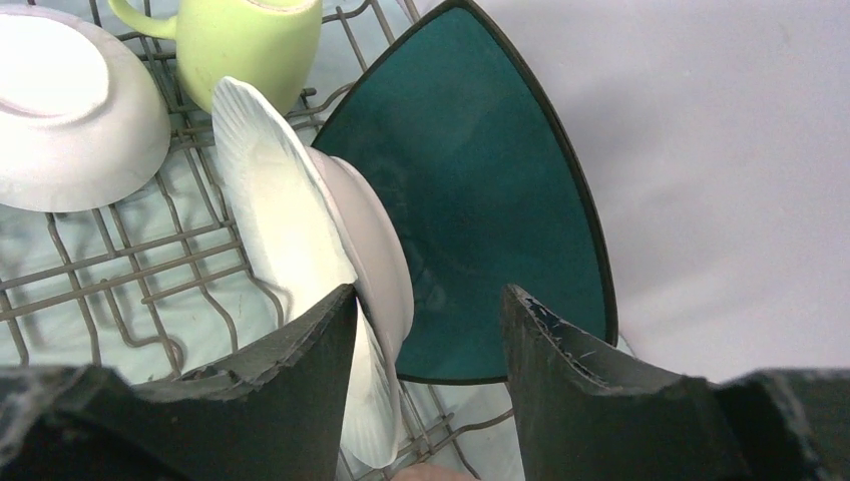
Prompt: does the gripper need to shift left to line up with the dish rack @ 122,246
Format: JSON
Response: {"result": true}

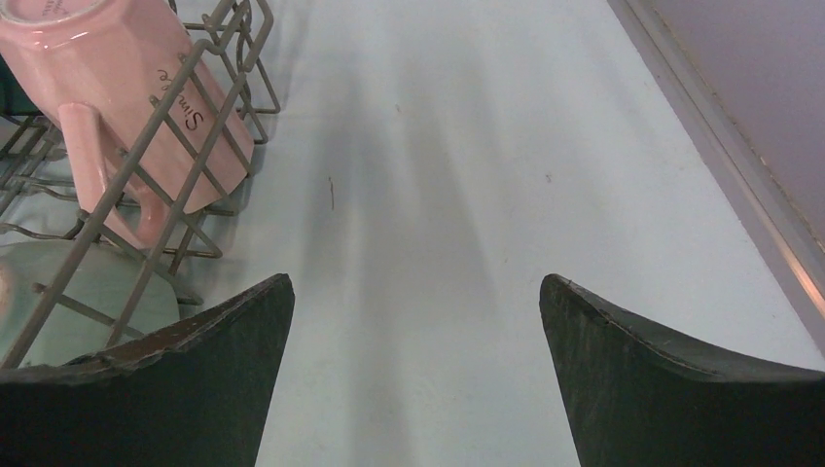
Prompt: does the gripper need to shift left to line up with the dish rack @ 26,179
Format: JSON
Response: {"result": true}

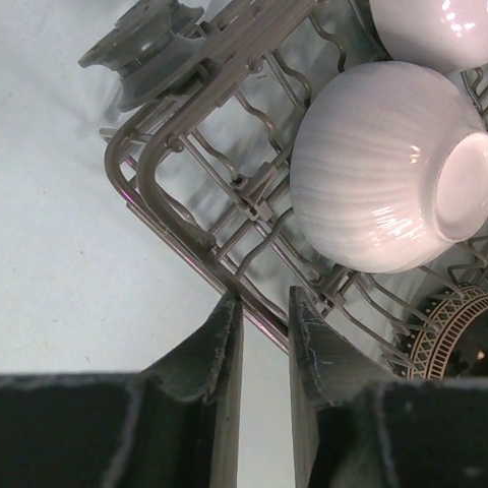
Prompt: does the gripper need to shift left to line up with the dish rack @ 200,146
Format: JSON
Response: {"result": true}

